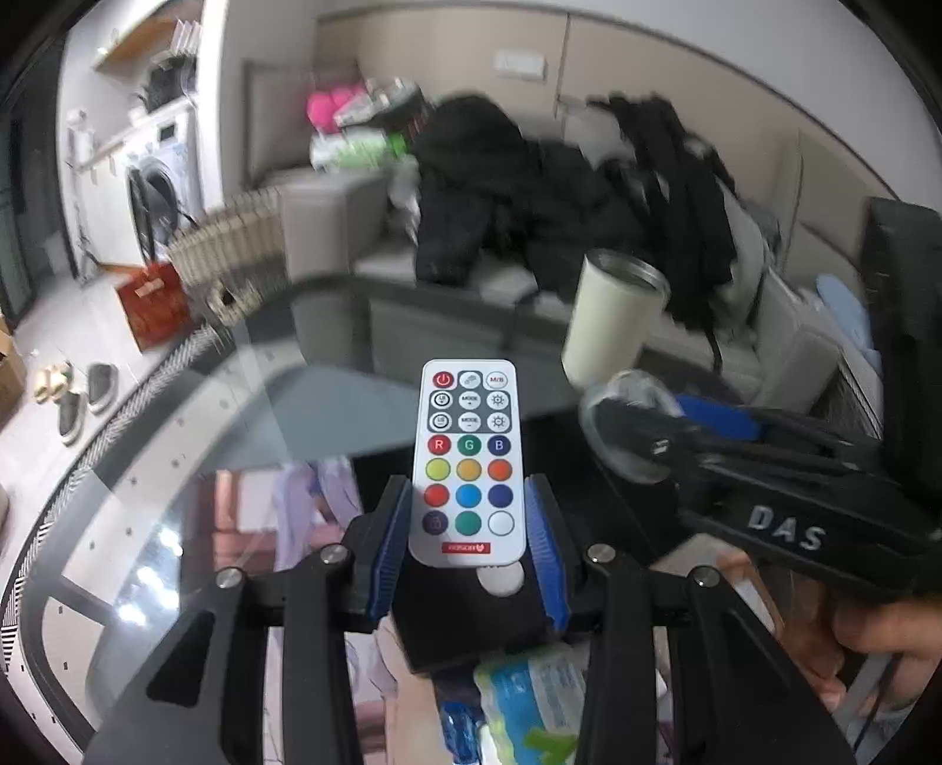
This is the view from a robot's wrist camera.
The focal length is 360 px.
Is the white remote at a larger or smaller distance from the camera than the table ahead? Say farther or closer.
Closer.
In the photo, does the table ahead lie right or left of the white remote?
Left.
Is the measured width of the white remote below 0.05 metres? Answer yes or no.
Yes.
